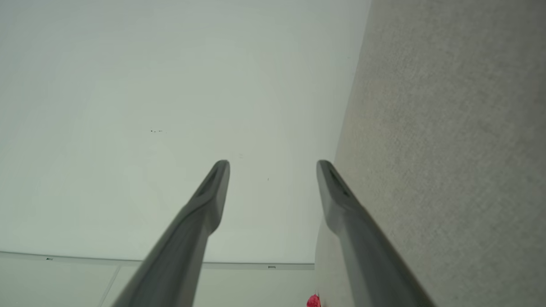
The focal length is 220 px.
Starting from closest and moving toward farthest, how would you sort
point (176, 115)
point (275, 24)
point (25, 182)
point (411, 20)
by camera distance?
point (411, 20)
point (275, 24)
point (176, 115)
point (25, 182)

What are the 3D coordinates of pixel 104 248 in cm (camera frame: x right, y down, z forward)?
(-80.1, 45.3, 101.0)

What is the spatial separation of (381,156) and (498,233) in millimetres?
147

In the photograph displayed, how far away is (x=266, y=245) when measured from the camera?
40.48 inches

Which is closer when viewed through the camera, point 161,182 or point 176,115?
point 176,115

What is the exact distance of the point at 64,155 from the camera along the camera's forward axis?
2.319ft

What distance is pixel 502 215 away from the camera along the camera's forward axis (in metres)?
0.128

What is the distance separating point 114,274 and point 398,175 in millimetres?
1155

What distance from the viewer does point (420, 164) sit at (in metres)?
0.198

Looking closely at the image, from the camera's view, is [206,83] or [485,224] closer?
[485,224]

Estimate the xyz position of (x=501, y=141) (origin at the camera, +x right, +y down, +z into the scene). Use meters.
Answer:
(0.138, -0.007, 0.128)

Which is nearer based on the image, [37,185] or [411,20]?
[411,20]

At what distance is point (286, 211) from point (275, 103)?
0.462 metres

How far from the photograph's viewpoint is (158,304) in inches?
2.07

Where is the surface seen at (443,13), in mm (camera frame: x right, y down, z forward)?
(137, -113, 171)

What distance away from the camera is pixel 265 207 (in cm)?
87.2

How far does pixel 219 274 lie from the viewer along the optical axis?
1100 mm

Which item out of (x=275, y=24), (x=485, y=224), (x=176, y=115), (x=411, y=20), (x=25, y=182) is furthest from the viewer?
(x=25, y=182)

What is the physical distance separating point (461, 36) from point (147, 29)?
59.4cm

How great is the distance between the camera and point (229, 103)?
0.613 meters

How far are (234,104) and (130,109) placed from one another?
300mm

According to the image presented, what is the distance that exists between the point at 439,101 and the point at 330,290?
0.467 meters

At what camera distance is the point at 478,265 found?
143mm
